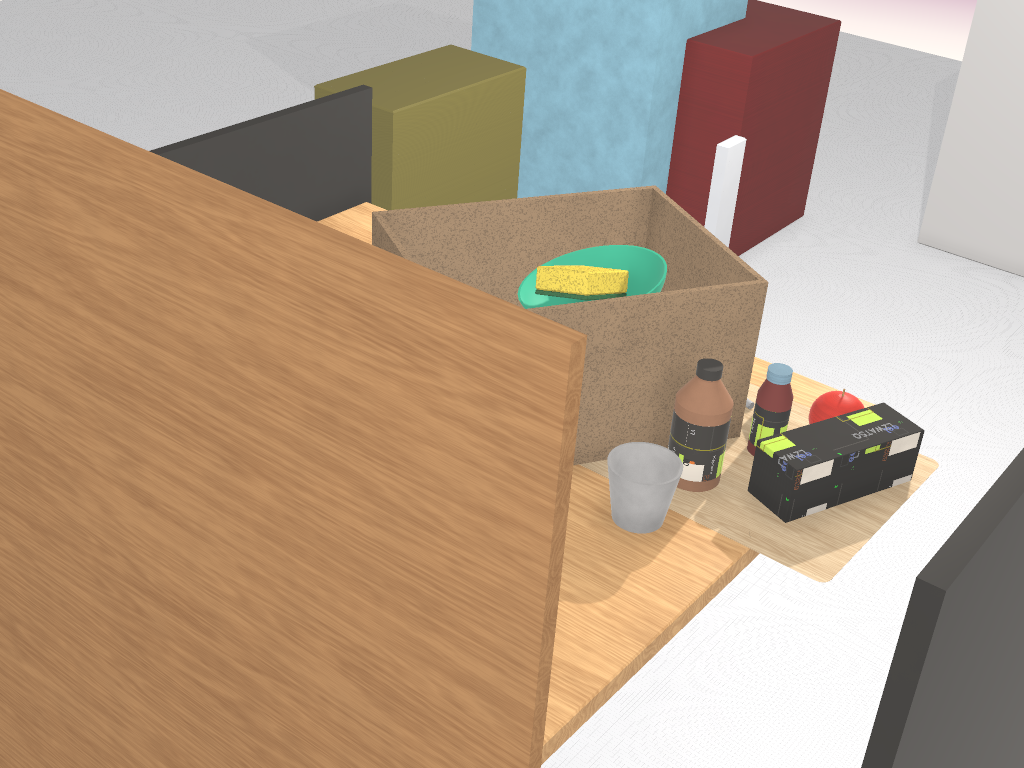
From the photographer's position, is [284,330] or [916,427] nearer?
[284,330]

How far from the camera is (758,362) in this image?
1.820 metres

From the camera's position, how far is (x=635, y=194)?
176.0cm

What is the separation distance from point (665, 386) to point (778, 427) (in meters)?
0.151

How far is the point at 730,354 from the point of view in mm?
1574

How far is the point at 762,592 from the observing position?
2.551 m

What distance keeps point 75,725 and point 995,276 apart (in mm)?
3043

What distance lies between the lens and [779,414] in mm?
1576

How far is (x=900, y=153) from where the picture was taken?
15.521 ft

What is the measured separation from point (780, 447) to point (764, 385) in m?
0.105

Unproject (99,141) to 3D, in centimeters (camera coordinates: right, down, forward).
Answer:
(-38.2, -22.5, 120.3)

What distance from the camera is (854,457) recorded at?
1506 mm

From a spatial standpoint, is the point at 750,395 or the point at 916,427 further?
the point at 750,395

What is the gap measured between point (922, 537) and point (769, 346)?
818 mm

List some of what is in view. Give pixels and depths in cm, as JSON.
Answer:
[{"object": "cup", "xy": [637, 498], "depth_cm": 143.1}, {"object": "sponge", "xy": [581, 282], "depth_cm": 158.2}]

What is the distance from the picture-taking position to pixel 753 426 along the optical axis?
1603mm

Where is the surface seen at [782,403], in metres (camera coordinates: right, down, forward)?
(0.327, 0.024, 1.569)
